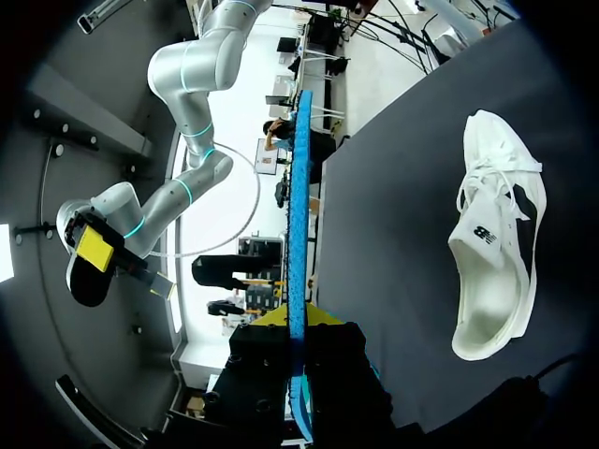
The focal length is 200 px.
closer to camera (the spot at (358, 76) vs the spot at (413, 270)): The spot at (413, 270).
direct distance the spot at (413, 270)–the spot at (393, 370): 0.23 meters.
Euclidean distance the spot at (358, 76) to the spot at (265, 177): 2.21 meters.
